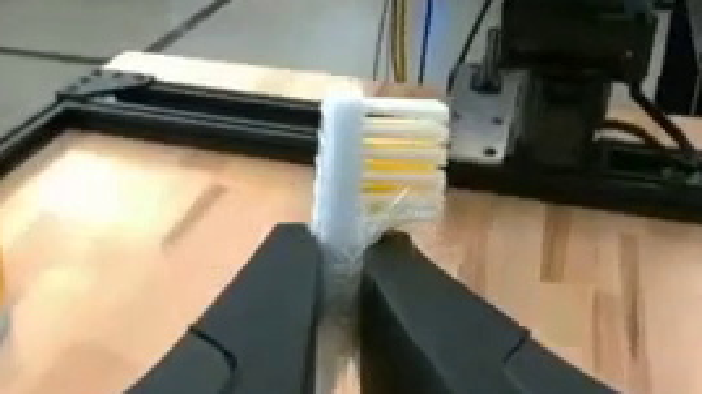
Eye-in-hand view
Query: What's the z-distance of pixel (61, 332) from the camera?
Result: 42.6 cm
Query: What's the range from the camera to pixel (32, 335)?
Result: 42.5 cm
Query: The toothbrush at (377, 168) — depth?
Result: 10.6 cm
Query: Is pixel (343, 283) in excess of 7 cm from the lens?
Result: Yes
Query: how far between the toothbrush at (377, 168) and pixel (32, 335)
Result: 36.7 cm
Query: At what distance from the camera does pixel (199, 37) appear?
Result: 327.3 cm
